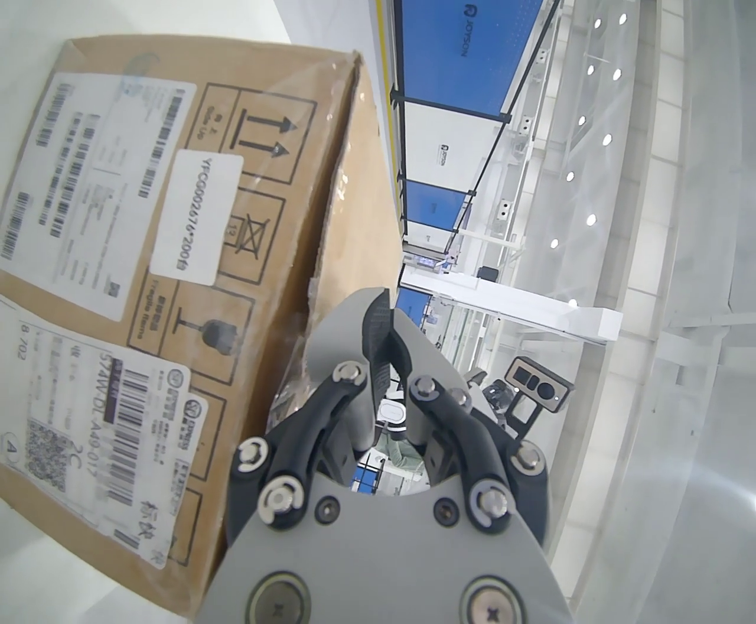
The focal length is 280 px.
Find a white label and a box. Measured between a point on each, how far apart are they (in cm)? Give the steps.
White label: at (203, 182), depth ≈ 10.0 cm
Box: at (310, 233), depth ≈ 10.4 cm
Difference across the image ≈ 4.3 cm
Depth difference = 10.4 − 10.0 = 0.4 cm
Total distance = √(difference across the image² + depth difference²) = √(4.3² + 0.4²) = 4.3 cm
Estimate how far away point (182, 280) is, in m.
0.100
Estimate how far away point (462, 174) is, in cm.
340.7
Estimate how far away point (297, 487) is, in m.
0.060
